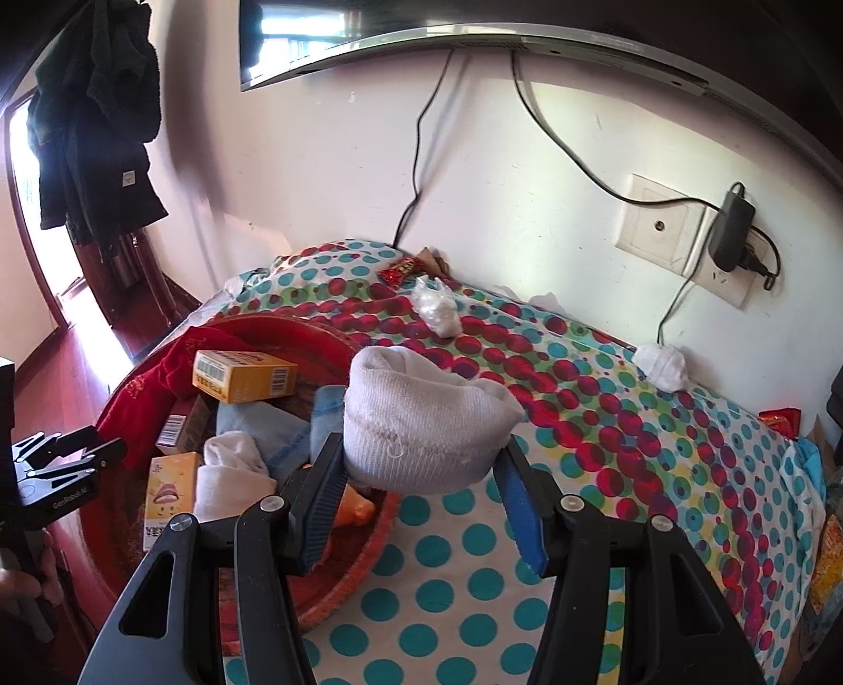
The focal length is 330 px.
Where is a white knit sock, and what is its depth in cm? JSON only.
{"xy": [422, 429], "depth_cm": 9.4}
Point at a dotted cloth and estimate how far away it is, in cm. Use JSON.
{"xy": [449, 607], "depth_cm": 15.8}
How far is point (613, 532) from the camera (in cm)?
6.3
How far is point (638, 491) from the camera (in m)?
0.21
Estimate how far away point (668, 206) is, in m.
0.22
